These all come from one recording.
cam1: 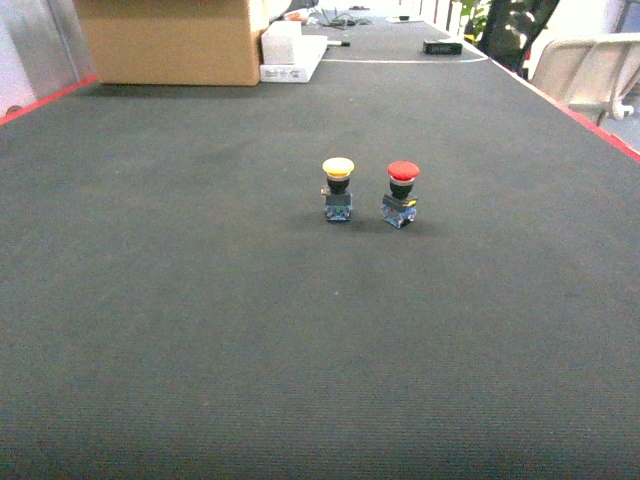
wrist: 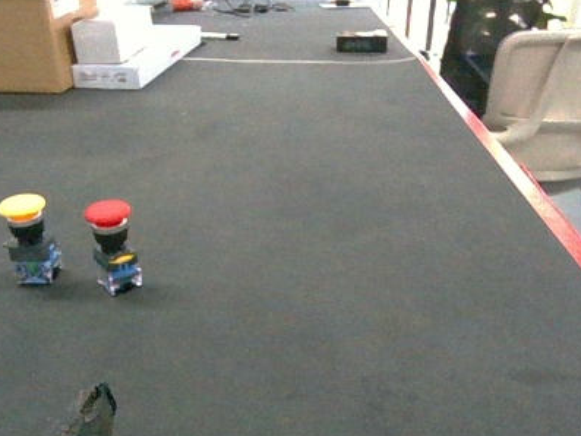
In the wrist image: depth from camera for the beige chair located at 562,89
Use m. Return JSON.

{"value_m": 1.60}

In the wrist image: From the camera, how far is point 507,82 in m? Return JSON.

{"value_m": 1.61}

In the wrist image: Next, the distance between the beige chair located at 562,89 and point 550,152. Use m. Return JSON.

{"value_m": 0.21}

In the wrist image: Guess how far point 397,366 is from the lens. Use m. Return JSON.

{"value_m": 0.44}

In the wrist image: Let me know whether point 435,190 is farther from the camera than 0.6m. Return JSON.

{"value": true}

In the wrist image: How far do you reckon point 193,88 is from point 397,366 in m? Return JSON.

{"value_m": 0.91}

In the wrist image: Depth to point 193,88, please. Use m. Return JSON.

{"value_m": 1.23}

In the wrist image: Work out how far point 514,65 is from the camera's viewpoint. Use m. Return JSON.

{"value_m": 1.57}

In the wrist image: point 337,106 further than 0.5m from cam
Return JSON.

{"value": true}

